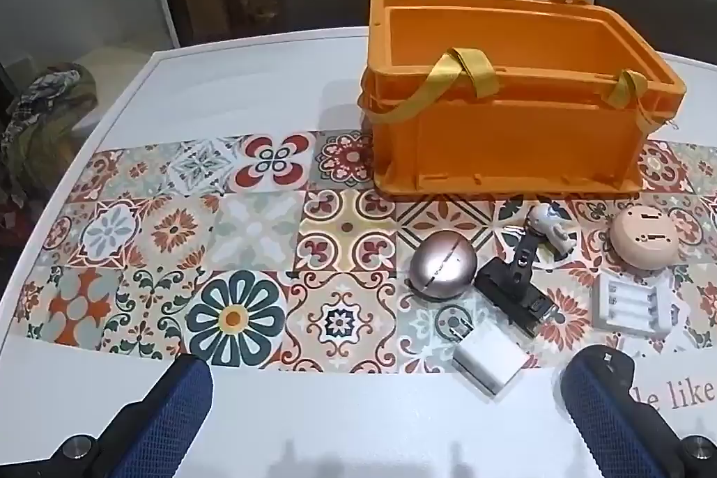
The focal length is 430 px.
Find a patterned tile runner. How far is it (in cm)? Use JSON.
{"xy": [236, 251], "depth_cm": 38.9}
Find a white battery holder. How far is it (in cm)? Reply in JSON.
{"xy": [630, 308], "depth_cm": 33.0}
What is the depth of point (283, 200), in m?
0.43
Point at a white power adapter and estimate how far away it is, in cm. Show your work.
Location: (488, 352)
Opposite edges: (471, 375), (507, 336)
Span in pixels = √((507 − 471)² + (375 − 336)²) = 53 px
Physical span ≈ 3.9 cm
Depth = focal length × physical span ÷ span in pixels = 430 × 3.9 ÷ 53 = 31.6 cm
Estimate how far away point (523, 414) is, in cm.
28.9
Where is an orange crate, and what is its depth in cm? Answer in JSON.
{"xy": [550, 132], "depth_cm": 36.1}
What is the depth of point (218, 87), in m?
0.58
